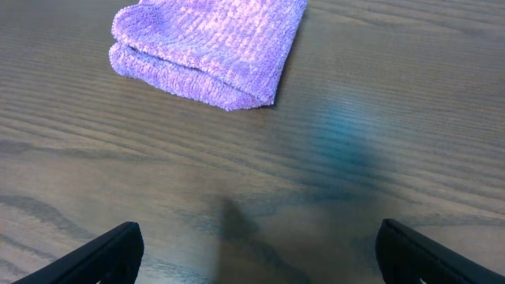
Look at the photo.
* **sideways offset of the purple cloth seen at (203, 47) from fingertips (millimetres):** left 42
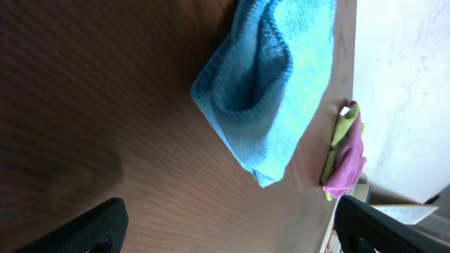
* **sideways offset of the fuzzy blue cloth seen at (261, 83) from fingertips (millimetres):** right 20
